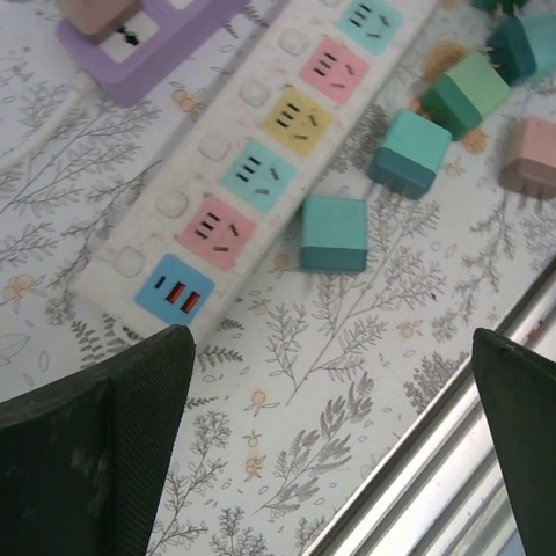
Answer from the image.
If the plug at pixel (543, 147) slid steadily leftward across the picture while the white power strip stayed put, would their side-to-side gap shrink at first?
yes

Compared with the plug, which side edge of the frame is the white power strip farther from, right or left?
right

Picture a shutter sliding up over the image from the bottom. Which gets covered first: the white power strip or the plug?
the white power strip

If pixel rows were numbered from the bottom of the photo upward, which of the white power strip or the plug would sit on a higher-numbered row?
the plug

